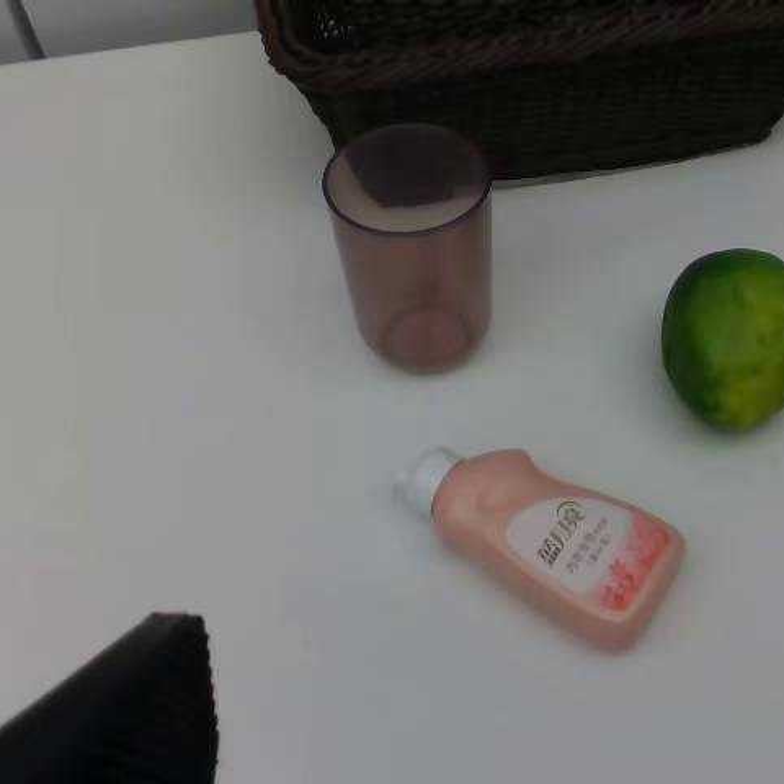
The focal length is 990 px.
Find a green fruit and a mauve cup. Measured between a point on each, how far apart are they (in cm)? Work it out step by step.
Green fruit: pixel (735, 322), depth ≈ 40.9 cm
Mauve cup: pixel (409, 187), depth ≈ 43.4 cm
Offset in the image plane ≈ 15.0 cm
Depth offset = 43.4 - 40.9 = 2.5 cm
Total distance = √(offset in the image plane² + depth offset²) = √(15.0² + 2.5²) = 15.2 cm
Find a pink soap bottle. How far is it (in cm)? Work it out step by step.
Position in the image: (583, 556)
Edges: (415, 463), (661, 600)
Size in the image = √((661 - 415)² + (600 - 463)²) = 282 px
Physical size ≈ 11.2 cm
Distance from the camera = focal length · physical size / size in the image = 990 · 11.2 / 282 = 39.3 cm
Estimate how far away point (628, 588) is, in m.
0.366
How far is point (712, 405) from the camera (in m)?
0.418
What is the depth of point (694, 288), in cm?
42.9
